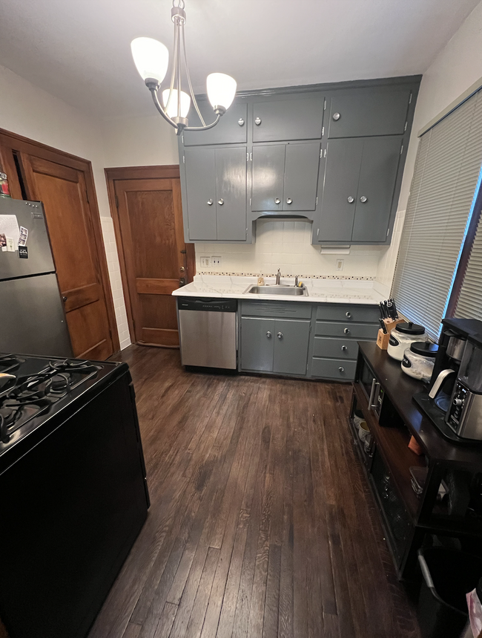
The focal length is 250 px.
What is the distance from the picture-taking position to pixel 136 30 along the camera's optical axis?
1.59 metres

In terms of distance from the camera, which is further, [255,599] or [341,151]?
[341,151]

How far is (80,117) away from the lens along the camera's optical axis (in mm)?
2613

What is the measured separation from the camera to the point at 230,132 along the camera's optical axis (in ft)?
7.82

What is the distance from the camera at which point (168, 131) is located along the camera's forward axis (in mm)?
2764

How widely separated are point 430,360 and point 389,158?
1881mm

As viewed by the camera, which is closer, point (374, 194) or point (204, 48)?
point (204, 48)

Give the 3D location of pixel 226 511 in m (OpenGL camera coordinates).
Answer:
(-0.08, -1.07, -1.42)

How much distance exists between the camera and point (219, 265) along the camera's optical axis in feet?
10.1

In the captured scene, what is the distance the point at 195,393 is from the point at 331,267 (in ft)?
6.52

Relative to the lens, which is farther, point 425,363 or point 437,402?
point 425,363

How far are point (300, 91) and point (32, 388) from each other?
9.39ft

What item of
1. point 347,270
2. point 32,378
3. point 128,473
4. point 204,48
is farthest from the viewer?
point 347,270

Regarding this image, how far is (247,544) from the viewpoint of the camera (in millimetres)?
1269

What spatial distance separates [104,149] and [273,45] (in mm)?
2167

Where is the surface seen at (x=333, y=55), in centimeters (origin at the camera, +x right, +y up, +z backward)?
(66, 189, -183)

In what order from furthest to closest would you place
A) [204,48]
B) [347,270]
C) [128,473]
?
[347,270] → [204,48] → [128,473]

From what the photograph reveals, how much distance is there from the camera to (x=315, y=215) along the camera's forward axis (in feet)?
8.07

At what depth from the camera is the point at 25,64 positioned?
1.88m

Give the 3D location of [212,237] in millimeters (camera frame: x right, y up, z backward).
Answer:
(-300, 858, -2676)

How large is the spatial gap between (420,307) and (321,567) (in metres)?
1.74

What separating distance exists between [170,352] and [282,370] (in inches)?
60.6

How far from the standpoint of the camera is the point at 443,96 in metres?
1.74
